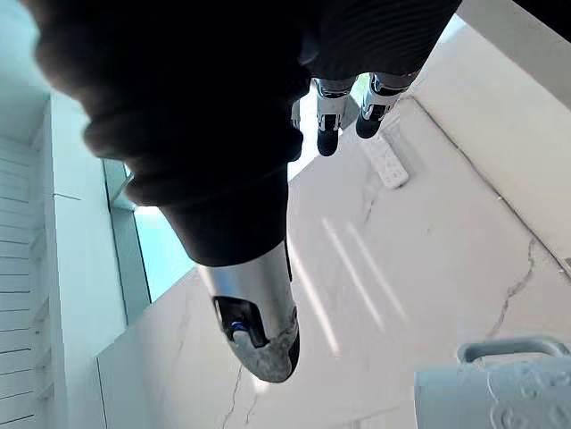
Which is further off, the spot at pixel (x=188, y=374) or the spot at pixel (x=85, y=57)?
1. the spot at pixel (x=85, y=57)
2. the spot at pixel (x=188, y=374)
=> 2.
Could you estimate how far the spot at pixel (x=368, y=356) is from the camera?
1. 77 cm
2. 45 cm
=> 1.
What is the distance between the camera and the spot at pixel (x=355, y=160)?
1. 47 cm
2. 89 cm
=> 2.
What's the range from the camera to the spot at pixel (x=373, y=144)?
1. 85 cm
2. 182 cm
3. 392 cm
=> 1.
What's the depth to the spot at pixel (x=385, y=98)?
1. 8 cm
2. 54 cm
3. 29 cm
4. 16 cm
=> 4.
What's the spatial distance between the spot at pixel (x=385, y=98) and the spot at pixel (x=239, y=339)?
1. 9 cm
2. 15 cm
=> 2.
